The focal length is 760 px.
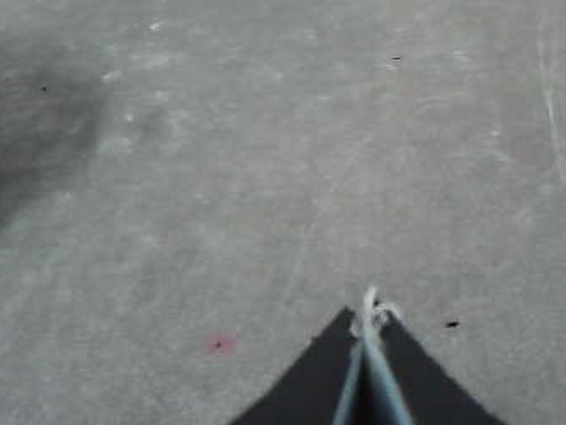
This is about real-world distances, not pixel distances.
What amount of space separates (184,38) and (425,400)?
48.5cm

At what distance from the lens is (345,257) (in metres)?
0.329

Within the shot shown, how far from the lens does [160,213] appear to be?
1.229 feet

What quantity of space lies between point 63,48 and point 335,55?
195 mm

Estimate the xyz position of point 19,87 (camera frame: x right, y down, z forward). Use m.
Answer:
(-0.166, -0.080, 0.508)

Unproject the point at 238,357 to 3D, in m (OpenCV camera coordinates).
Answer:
(-0.016, 0.054, 0.291)

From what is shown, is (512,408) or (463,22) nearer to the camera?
(512,408)

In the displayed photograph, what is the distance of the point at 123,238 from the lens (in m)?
0.361

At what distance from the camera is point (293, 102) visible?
45.2cm

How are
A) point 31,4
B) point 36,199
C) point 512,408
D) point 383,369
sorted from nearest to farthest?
point 383,369 < point 512,408 < point 36,199 < point 31,4

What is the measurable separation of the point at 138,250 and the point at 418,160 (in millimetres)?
143

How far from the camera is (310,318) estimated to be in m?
0.303

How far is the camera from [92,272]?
0.344 m

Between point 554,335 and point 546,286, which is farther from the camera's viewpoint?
point 546,286

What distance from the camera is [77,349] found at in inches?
12.06

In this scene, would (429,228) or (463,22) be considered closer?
(429,228)

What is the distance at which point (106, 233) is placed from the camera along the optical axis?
1.198 feet

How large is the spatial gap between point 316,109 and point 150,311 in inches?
6.83

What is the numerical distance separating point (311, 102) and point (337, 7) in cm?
15.0

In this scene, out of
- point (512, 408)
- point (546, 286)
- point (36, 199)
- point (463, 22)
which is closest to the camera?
point (512, 408)

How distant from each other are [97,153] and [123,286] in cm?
11.8

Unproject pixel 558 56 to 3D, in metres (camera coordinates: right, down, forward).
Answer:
(0.172, -0.097, 0.461)

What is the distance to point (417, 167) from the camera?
0.380 m
